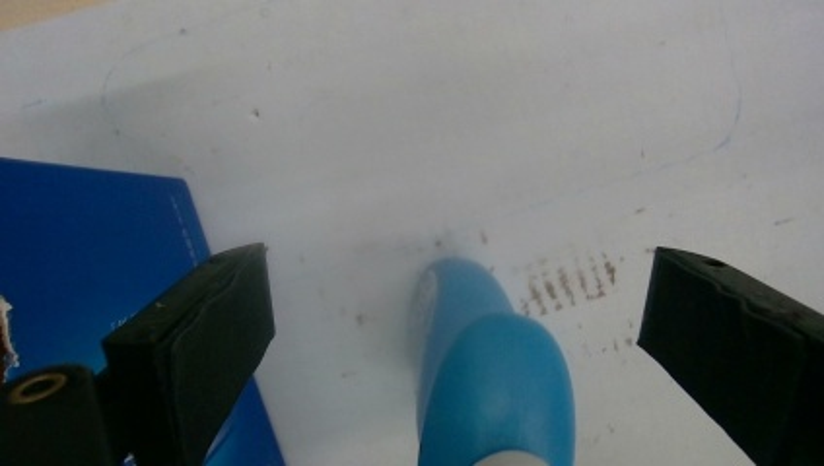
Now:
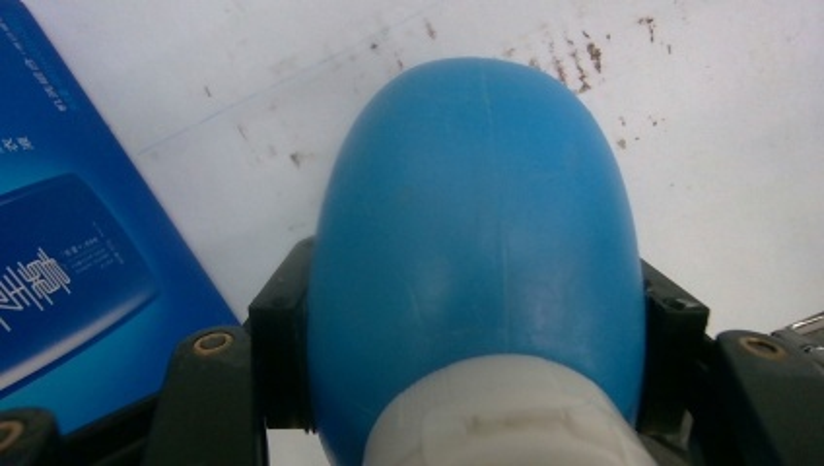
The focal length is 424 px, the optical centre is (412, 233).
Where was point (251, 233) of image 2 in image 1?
[309, 375]
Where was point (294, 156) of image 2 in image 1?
[359, 317]
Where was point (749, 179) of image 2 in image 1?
hidden
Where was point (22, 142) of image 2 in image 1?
hidden
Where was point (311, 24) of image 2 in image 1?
[393, 222]
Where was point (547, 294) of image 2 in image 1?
out of view
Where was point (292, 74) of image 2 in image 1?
[371, 255]
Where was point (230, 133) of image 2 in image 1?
[312, 292]
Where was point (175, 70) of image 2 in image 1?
[282, 241]
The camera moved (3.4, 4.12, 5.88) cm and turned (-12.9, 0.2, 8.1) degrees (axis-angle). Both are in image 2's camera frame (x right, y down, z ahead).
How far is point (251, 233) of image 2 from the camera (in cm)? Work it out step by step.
Match in image 1: (309, 375)
Lens distortion: small
With the camera's turn undone = (309, 375) rotated by (12.9, -0.2, -8.1) degrees = (326, 287)
Disparity in x = 326 - 251 = 75 px
Pixels from centre = 326 - 412 = -86 px
Depth = (focal length * move right - pixels from centre * move ahead) / disparity = (424 * 3.4 - (-86) * 5.88) / 75 = (1441.6 - (-505.68)) / 75 = 1947.28 / 75 = 26.0 cm
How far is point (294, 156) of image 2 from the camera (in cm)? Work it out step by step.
Match in image 1: (359, 317)
Lens distortion: small
With the camera's turn undone = (359, 317) rotated by (12.9, -0.2, -8.1) degrees = (364, 227)
Disparity in y = 227 - 156 = 71 px
Pixels from centre = 227 - 233 = -6 px
Depth = (focal length * move down - pixels from centre * move ahead) / disparity = (424 * 4.12 - (-6) * 5.88) / 71 = (1746.88 - (-35.28)) / 71 = 1782.16 / 71 = 25.1 cm
